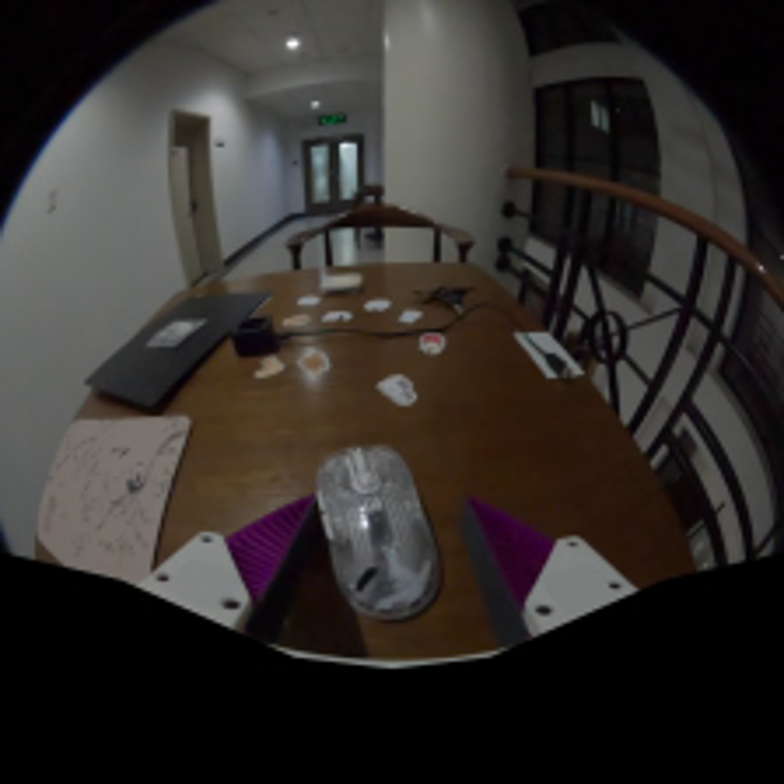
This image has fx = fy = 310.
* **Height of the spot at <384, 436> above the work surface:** 0.0 centimeters.
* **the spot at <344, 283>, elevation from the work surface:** 1.5 centimeters.
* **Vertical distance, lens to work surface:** 19.2 centimeters.
